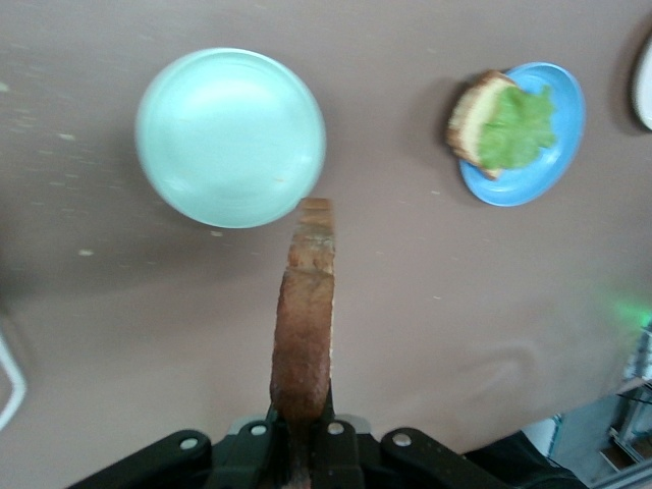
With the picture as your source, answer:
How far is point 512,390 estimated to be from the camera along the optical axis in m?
0.861

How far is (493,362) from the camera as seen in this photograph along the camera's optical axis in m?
0.795

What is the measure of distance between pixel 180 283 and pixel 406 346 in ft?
1.312

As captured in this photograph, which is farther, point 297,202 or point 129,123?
point 297,202

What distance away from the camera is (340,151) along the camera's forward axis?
0.504 metres

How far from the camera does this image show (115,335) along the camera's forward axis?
523 mm

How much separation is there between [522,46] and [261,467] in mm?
593

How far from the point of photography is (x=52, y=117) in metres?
0.396

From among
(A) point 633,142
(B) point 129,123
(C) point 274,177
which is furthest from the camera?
(A) point 633,142

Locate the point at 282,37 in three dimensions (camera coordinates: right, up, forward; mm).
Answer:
(-51, 230, 426)

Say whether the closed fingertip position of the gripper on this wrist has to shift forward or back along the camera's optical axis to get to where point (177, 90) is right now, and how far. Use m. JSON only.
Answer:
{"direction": "forward", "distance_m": 0.245}

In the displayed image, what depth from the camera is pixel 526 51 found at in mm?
520

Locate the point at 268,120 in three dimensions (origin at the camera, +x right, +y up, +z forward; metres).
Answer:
(-0.070, 0.148, 0.455)

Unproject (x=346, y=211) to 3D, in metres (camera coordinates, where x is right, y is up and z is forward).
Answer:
(0.024, 0.052, 0.545)

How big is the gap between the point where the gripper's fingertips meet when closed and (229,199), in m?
0.359

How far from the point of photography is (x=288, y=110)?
1.482 ft

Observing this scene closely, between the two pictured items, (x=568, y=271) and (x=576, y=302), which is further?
(x=576, y=302)

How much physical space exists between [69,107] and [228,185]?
0.578 feet

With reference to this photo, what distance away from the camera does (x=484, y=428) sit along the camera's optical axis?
0.894 metres

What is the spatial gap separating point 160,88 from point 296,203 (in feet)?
0.649

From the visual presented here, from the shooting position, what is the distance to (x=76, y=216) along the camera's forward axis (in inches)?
17.47

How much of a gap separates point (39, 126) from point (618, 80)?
0.761 meters

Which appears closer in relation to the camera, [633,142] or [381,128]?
[381,128]

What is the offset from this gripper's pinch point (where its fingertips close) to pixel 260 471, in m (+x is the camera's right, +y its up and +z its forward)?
(-0.006, 0.009, -0.070)

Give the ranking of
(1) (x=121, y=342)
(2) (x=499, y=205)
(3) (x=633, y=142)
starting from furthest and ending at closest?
1. (3) (x=633, y=142)
2. (2) (x=499, y=205)
3. (1) (x=121, y=342)

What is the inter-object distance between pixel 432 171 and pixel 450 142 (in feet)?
0.210

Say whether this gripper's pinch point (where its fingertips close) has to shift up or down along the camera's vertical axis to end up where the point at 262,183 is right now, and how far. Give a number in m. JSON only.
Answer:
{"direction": "up", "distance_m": 0.143}
